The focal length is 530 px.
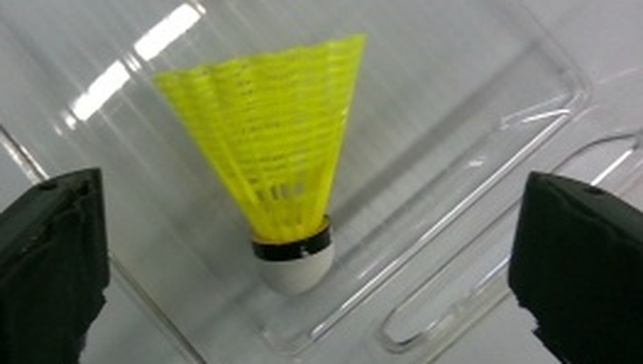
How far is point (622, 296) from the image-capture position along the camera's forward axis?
0.079m

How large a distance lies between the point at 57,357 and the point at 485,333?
163mm

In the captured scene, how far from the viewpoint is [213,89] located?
0.494 feet

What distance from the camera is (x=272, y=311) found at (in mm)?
193

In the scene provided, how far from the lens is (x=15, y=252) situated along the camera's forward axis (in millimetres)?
67

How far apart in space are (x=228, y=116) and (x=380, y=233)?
0.076m

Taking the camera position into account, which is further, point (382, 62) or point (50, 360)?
point (382, 62)

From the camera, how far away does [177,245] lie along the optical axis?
18.9 centimetres

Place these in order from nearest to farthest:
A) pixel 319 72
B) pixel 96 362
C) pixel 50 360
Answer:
pixel 50 360 → pixel 319 72 → pixel 96 362

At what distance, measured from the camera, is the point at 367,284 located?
197mm

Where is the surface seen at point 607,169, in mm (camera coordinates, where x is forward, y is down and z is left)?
(208, -4, -104)

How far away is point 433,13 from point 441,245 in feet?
0.281

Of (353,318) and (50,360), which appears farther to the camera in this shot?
(353,318)

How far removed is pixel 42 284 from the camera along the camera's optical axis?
0.233 feet

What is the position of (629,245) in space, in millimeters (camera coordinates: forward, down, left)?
(78, 9, -42)

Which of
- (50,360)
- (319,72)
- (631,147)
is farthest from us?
(631,147)

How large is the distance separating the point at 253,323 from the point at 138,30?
0.116 m

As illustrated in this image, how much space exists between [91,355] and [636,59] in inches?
9.01

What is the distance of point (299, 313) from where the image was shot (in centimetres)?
19.4

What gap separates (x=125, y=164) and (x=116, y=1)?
0.200 feet

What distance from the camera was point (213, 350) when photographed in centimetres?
19.0

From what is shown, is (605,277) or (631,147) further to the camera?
(631,147)

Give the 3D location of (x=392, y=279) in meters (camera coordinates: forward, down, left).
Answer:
(0.198, 0.036, -0.025)
